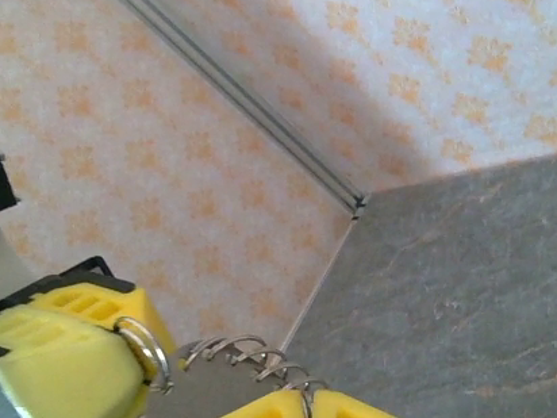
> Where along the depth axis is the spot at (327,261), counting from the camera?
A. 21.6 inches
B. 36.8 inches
B
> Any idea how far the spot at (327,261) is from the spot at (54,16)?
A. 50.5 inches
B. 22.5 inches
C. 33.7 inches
B
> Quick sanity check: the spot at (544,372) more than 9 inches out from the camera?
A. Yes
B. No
A
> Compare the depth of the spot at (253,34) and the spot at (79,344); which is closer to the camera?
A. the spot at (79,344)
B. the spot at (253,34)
A
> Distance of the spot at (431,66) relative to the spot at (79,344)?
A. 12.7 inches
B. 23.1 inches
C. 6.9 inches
B
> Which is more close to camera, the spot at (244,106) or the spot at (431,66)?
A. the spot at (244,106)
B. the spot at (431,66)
B
